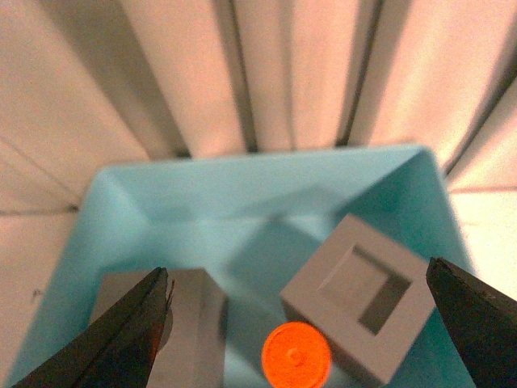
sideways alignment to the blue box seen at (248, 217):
left by 0.02 m
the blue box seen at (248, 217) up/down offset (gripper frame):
down by 0.14 m
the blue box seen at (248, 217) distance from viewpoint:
0.37 m
